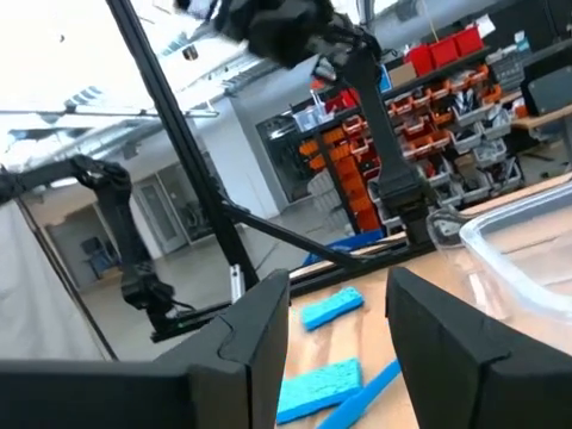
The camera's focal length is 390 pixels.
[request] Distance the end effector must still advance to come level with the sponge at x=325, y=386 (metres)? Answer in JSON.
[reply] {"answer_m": 0.245}
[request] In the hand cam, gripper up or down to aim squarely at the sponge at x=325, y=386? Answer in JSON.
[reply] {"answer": "down"}
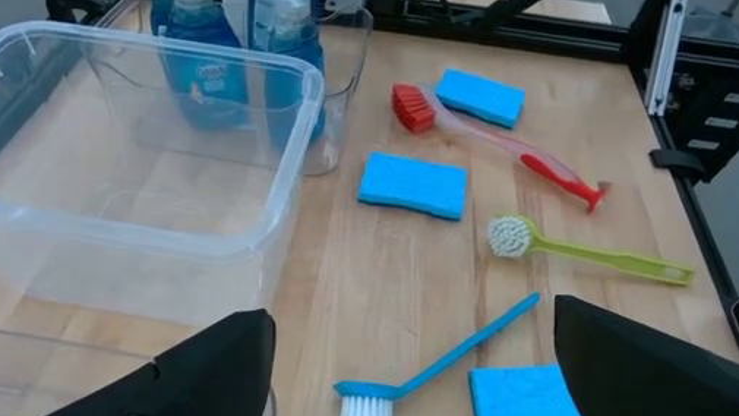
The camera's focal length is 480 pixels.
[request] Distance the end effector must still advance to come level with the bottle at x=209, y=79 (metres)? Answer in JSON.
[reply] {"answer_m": 0.312}
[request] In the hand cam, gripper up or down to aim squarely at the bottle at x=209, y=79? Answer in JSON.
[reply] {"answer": "up"}
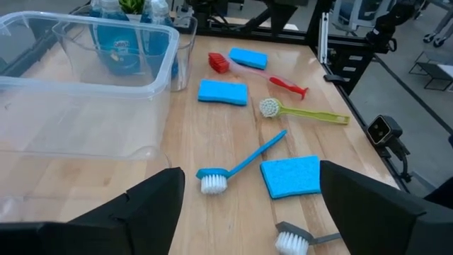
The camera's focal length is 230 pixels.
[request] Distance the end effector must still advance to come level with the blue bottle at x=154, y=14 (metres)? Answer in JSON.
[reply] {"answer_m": 0.369}
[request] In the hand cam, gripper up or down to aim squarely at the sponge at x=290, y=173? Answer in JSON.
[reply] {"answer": "down"}
